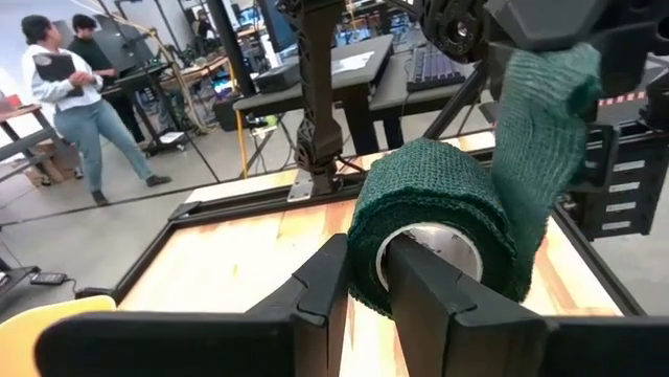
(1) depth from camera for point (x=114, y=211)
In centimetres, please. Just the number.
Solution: 318.0
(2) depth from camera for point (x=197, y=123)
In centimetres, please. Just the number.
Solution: 452.6
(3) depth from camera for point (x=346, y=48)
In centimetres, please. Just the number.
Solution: 135.2
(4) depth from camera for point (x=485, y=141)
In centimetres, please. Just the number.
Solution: 72.5
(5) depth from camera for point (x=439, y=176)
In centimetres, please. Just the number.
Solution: 9.9
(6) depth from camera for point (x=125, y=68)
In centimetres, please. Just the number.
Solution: 382.4
